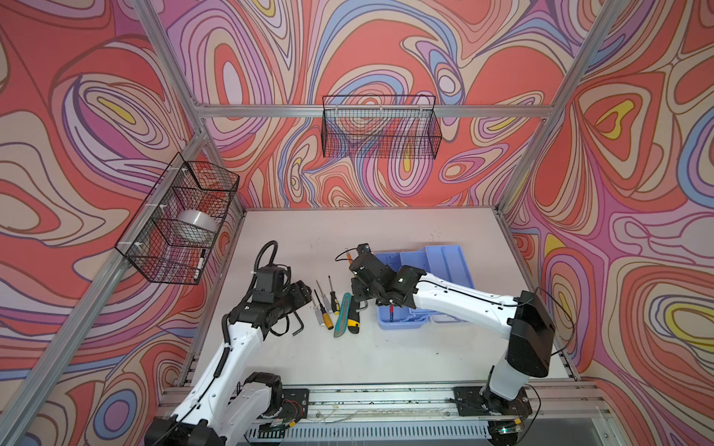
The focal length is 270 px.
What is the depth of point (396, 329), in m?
0.887
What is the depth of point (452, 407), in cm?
74.5
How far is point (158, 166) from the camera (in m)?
0.760
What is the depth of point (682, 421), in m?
0.567
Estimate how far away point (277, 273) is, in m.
0.639
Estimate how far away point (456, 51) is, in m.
0.824
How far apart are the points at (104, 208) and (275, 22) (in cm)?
64.7
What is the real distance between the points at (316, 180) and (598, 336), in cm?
108.2
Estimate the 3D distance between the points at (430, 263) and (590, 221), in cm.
47.1
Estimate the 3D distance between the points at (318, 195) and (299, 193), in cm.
8.3
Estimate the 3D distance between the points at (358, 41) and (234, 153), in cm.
60.1
